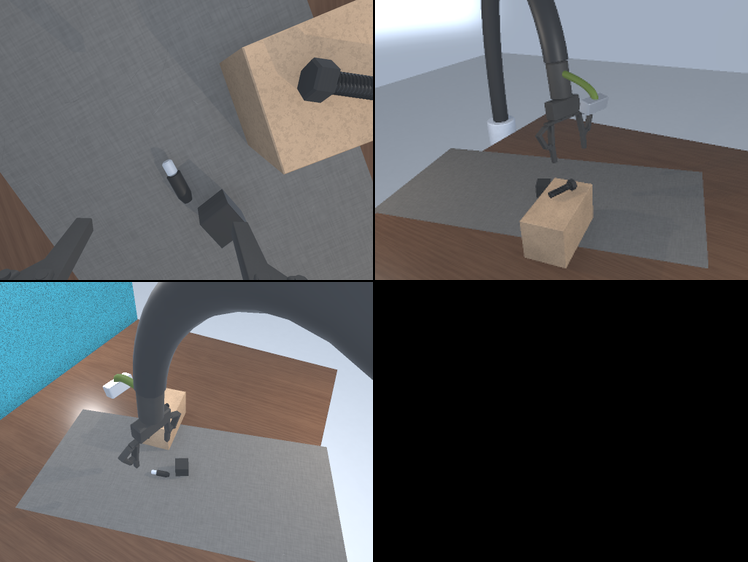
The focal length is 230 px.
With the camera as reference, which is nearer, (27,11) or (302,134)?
(302,134)

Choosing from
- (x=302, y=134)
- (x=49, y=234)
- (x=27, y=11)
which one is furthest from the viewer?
(x=49, y=234)

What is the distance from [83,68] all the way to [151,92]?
0.198 feet

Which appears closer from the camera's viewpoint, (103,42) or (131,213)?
(103,42)

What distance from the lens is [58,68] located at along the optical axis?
0.656ft

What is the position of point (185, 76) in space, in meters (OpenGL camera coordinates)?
(-0.001, 0.055, -0.204)

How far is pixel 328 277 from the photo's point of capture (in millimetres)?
250

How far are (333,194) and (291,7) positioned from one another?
0.177 meters

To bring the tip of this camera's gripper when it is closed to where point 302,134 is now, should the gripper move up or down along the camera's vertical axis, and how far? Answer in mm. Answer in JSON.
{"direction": "up", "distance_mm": 52}

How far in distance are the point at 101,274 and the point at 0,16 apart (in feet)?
0.830

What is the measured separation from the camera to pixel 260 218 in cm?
23.4

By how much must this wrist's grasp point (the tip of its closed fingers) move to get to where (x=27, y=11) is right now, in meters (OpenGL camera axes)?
(-0.115, 0.153, -0.057)

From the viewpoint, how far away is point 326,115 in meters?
0.133

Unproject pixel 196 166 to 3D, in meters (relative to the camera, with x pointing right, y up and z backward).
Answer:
(0.009, -0.025, -0.221)

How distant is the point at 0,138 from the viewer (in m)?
0.212

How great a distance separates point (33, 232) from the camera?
0.761 feet

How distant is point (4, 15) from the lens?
19.0cm

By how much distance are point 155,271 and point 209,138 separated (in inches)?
5.96

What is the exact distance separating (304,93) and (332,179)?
0.481 feet

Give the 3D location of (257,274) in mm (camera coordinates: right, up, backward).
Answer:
(29, -55, -97)

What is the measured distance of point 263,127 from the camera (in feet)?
0.477

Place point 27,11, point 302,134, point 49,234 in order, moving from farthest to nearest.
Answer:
1. point 49,234
2. point 27,11
3. point 302,134

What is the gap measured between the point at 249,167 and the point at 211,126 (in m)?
0.054

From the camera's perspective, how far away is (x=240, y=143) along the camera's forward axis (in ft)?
0.712

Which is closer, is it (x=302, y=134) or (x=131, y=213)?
(x=302, y=134)

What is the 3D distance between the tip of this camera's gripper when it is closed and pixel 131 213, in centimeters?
10.7

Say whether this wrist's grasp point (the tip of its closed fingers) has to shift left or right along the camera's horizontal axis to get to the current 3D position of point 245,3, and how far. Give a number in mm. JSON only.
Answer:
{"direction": "right", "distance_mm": 62}
